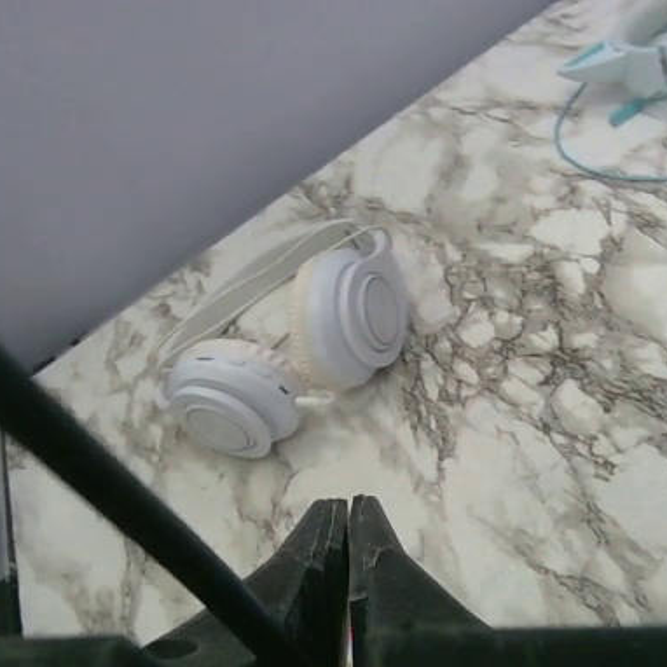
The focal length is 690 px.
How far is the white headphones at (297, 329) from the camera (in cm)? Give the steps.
Real size ≈ 17.2 cm
Endpoints: (177, 416), (396, 259)
Size in pixels = sqrt((396 - 177)^2 + (416 - 259)^2) = 269 px
Distance = focal length * real size / size in pixels = 690 * 17.2 / 269 = 44.1 cm
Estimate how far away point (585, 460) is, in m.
0.355
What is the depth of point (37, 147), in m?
0.577
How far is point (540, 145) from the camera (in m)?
0.522
